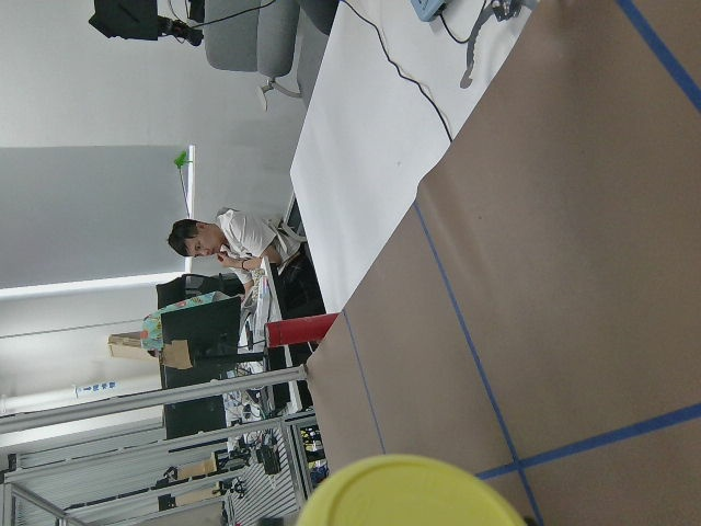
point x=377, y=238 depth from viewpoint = 1167mm
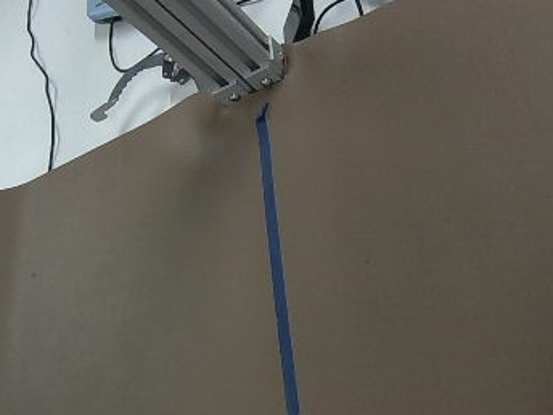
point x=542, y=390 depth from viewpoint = 434mm
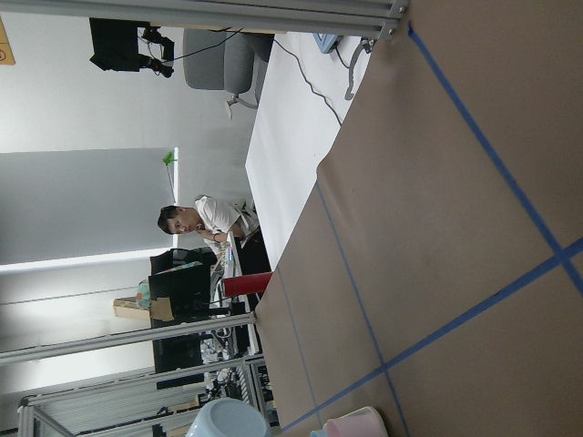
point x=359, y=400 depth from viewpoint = 809mm
